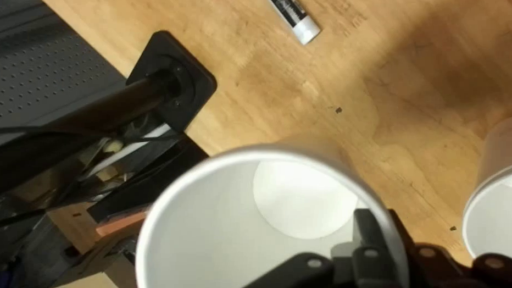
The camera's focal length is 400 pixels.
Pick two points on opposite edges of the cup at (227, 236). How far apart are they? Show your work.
Real size ~ 9.1 cm
Edges: (136, 254), (384, 206)
Apparent size = sqrt((384 - 136)**2 + (254 - 206)**2) = 253 px
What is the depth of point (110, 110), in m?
0.33
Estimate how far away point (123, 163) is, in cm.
177.5
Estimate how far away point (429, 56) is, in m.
0.32
